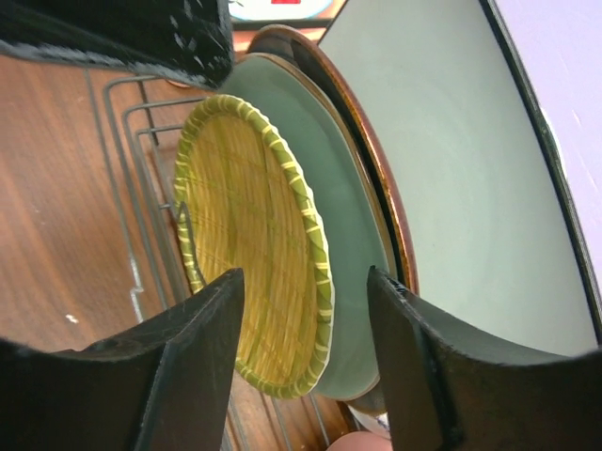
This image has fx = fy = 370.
Does the rack seen at 157,213 lie closer than 11 inches to the tips of the claw?
Yep
